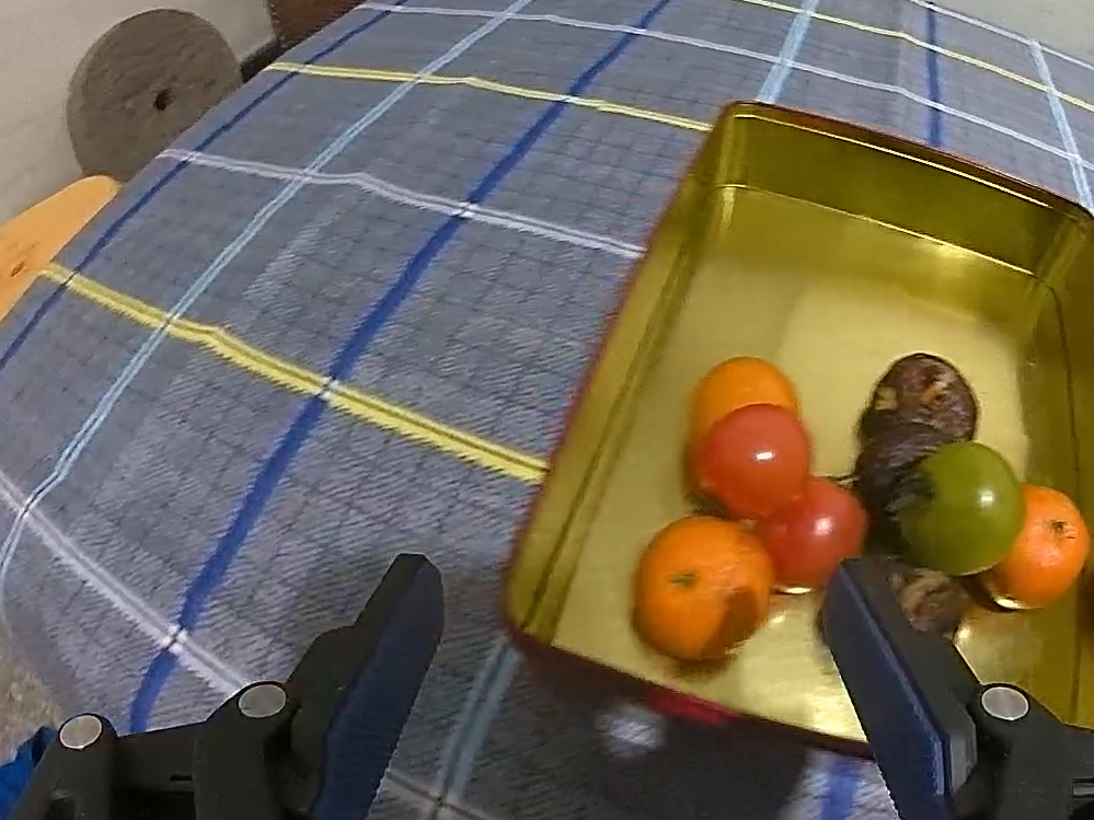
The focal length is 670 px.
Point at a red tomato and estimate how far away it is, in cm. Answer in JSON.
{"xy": [751, 459], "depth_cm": 16.5}
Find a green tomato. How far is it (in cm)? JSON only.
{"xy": [965, 514], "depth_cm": 15.7}
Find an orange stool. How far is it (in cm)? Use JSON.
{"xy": [65, 221], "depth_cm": 54.9}
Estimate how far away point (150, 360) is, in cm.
24.1
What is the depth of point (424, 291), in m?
0.26
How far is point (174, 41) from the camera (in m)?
1.11
